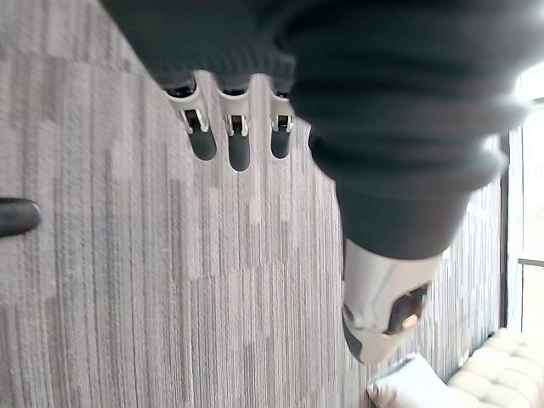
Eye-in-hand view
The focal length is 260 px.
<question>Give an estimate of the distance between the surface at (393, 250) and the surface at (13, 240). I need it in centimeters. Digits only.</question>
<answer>62</answer>
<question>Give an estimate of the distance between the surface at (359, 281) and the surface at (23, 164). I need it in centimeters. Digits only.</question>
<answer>62</answer>
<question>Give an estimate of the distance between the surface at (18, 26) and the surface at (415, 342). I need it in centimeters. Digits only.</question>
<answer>179</answer>
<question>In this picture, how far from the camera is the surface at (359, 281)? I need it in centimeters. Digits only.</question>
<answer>8</answer>
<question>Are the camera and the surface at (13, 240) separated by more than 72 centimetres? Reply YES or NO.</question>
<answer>NO</answer>
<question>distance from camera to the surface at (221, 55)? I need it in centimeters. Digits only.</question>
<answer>7</answer>
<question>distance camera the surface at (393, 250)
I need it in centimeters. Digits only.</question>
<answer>7</answer>
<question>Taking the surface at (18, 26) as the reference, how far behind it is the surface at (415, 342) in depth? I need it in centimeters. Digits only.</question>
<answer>89</answer>
